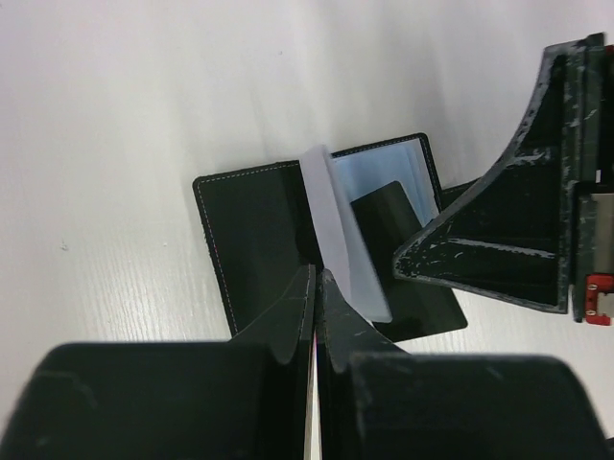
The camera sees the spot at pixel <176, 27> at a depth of 24.0 centimeters.
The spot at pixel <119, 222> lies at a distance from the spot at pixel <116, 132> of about 5.7 centimeters.
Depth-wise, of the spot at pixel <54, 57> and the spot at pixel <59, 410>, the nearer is the spot at pixel <59, 410>.
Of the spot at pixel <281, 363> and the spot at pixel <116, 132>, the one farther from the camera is the spot at pixel <116, 132>.
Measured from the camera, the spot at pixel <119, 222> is 23.6 centimeters away.
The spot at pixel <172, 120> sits 24.0 centimeters from the camera.
